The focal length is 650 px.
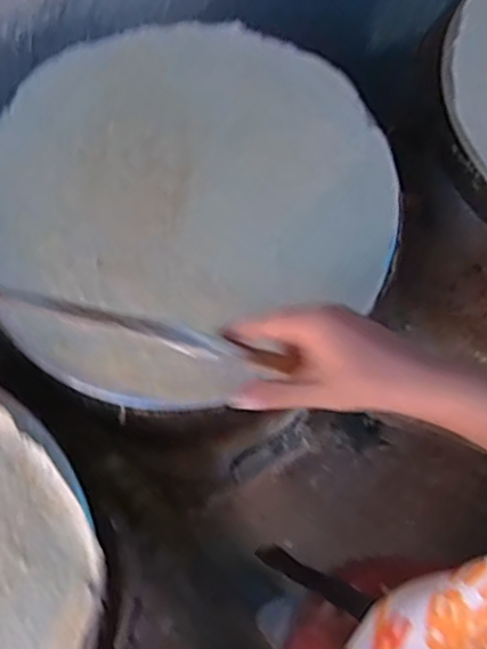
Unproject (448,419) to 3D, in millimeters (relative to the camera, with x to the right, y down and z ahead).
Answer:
(130, 62, 427)

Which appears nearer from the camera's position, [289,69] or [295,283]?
[295,283]

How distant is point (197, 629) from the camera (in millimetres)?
1203

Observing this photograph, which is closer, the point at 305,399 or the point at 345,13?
the point at 305,399

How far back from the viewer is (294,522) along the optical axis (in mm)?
1345

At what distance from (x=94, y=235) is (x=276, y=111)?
198 mm

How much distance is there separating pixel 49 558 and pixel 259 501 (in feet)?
2.994

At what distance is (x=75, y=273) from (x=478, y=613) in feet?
1.304

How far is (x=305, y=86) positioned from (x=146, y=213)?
18.9 centimetres

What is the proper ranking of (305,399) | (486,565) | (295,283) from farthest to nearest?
(295,283) → (305,399) → (486,565)

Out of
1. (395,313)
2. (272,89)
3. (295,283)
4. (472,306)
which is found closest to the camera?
(295,283)

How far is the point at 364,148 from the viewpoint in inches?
23.98

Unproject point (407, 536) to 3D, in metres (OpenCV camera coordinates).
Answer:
(0.341, 0.445, 1.364)

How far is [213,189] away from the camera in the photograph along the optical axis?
587mm

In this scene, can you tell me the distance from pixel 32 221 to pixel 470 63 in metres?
0.421

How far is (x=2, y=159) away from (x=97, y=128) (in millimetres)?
91

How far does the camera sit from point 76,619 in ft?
1.453

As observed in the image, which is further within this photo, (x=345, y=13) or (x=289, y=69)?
(x=345, y=13)

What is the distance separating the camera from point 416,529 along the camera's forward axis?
4.472 feet

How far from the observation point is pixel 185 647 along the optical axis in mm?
1212

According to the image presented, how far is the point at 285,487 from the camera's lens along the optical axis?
1.354m

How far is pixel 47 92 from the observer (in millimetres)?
626

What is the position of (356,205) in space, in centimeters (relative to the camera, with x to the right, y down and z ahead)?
(9.5, -10.0, 59.0)
